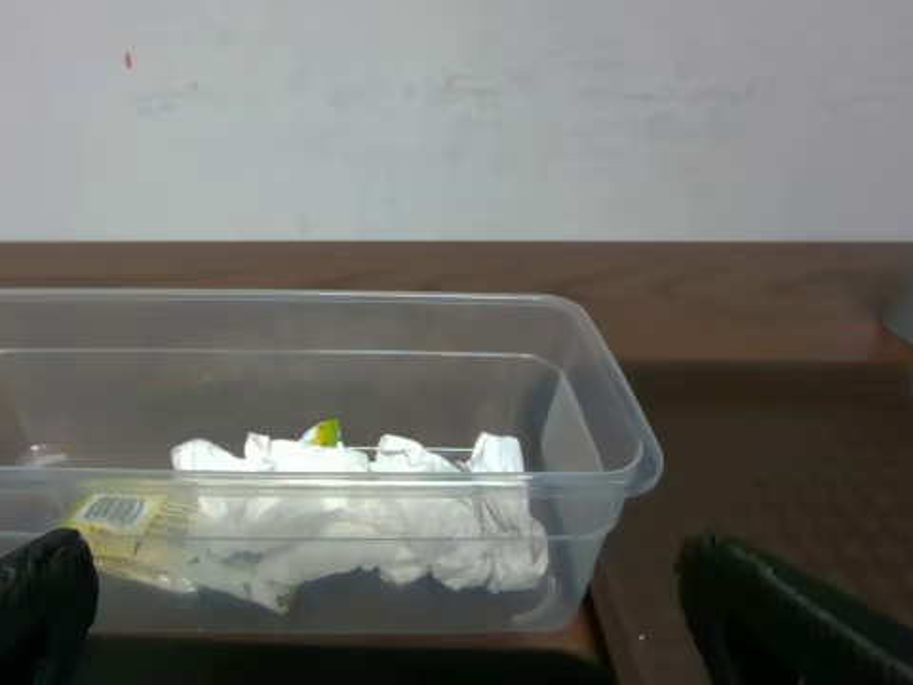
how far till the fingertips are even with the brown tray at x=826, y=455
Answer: about 0.219 meters
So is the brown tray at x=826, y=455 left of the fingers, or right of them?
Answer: right
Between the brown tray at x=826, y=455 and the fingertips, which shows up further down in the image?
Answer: the fingertips
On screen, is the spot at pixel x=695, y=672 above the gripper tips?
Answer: no
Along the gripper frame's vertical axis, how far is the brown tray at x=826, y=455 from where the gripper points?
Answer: down: 0.141 meters
